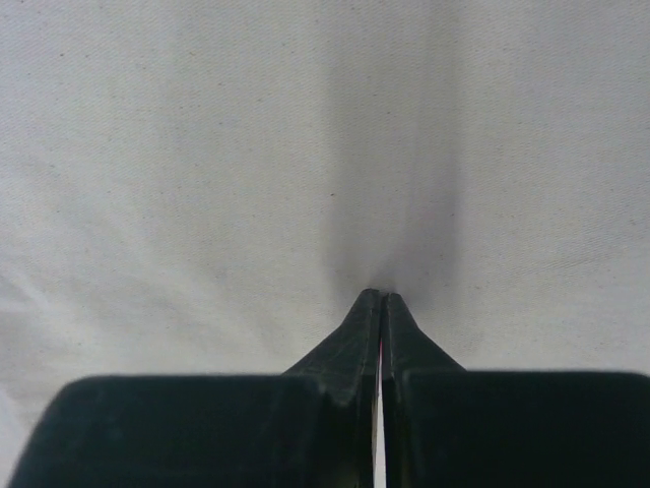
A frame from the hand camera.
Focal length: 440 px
the cloth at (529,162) left/right of gripper: right
end effector to the cloth axial: 20 millimeters
